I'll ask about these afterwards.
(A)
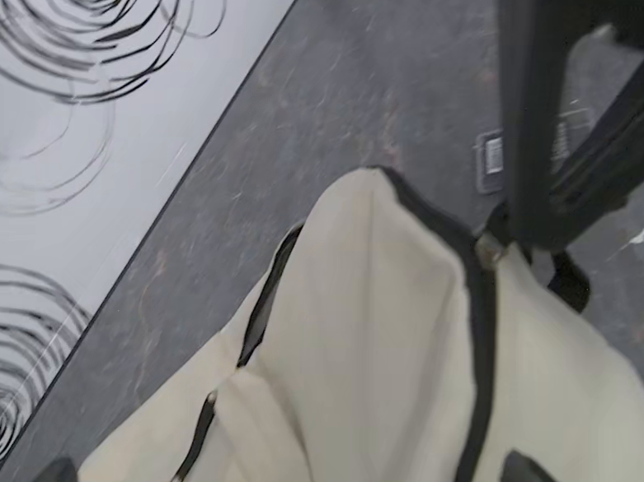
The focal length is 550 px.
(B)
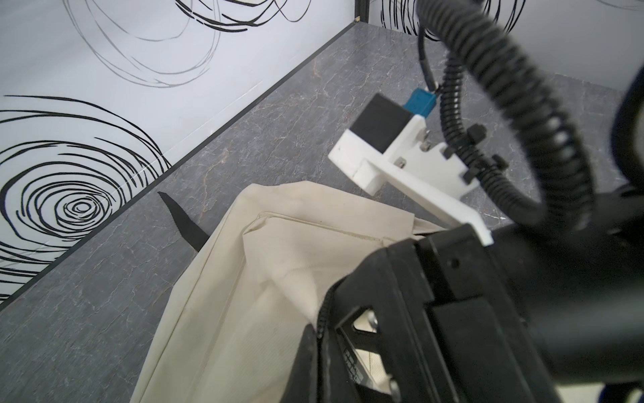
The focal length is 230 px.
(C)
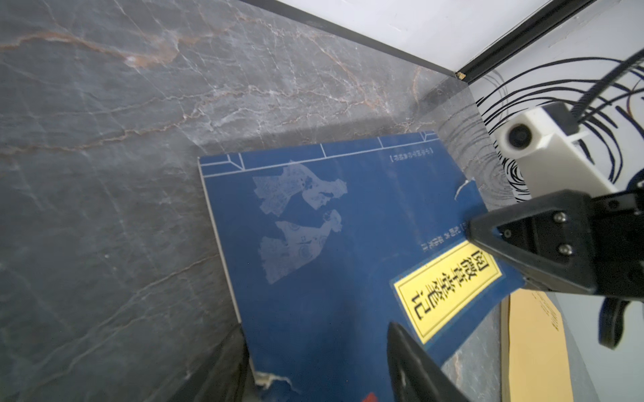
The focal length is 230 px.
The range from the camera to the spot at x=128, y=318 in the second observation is 296 mm.
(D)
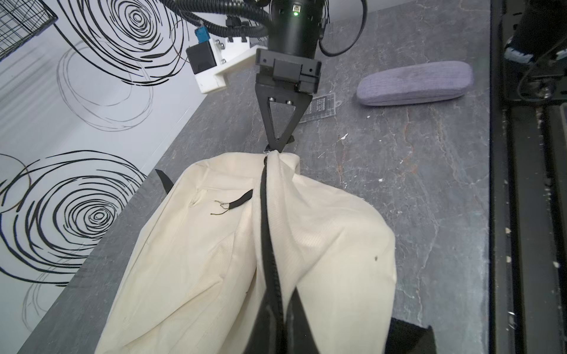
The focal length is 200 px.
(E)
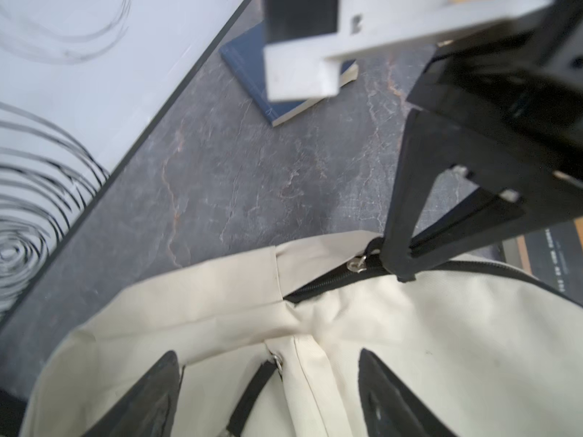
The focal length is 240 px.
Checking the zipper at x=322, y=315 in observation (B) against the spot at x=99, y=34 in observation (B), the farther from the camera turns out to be the spot at x=99, y=34 in observation (B).
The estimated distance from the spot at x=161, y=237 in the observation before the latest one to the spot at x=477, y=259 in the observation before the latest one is 410 mm.
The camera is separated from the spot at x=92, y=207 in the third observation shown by 86 mm.
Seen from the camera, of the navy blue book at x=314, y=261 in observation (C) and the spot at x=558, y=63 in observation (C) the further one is the spot at x=558, y=63 in observation (C).
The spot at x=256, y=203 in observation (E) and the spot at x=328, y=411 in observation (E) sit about 190 mm from each other.
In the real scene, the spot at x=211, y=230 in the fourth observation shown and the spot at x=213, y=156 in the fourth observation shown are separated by 244 mm, point to point.
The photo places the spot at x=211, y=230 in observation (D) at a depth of 287 mm.
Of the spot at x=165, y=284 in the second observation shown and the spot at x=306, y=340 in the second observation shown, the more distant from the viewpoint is the spot at x=165, y=284 in the second observation shown.
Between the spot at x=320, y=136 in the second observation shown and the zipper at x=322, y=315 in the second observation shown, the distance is 360 mm.
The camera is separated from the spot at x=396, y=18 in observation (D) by 473 mm.
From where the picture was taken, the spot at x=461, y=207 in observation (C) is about 181 mm away.
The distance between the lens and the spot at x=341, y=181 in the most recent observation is 278 mm.
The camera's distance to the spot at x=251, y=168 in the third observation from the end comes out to 117 mm.
